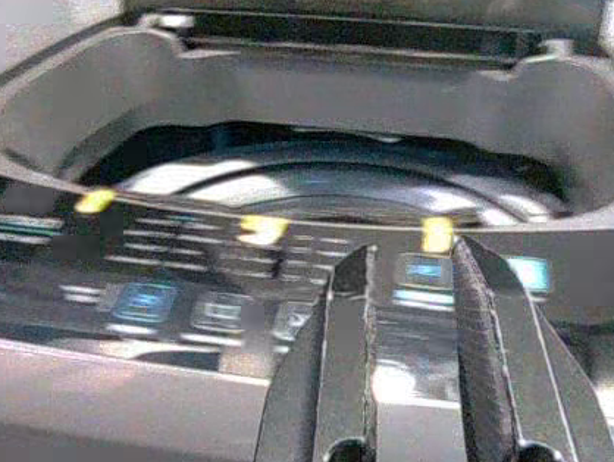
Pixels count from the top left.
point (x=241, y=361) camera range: 23 cm
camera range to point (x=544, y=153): 49 cm
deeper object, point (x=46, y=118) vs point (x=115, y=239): point (x=46, y=118)
